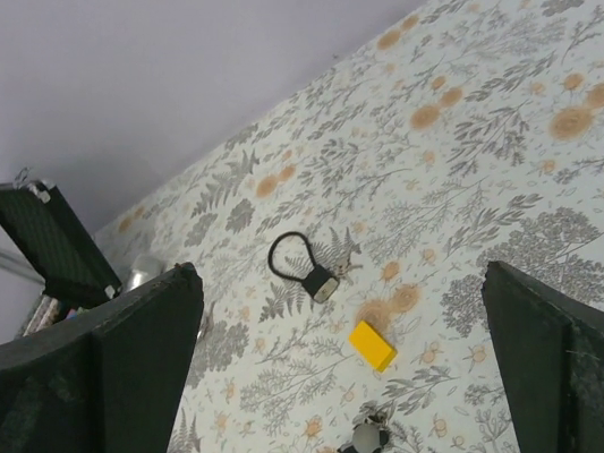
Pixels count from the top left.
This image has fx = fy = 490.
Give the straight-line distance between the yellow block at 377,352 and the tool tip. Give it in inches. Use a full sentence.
The distance separating the yellow block at 377,352 from the fingertips is 13.2 in.

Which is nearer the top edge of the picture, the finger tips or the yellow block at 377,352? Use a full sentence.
The finger tips are nearer the top of the picture than the yellow block at 377,352.

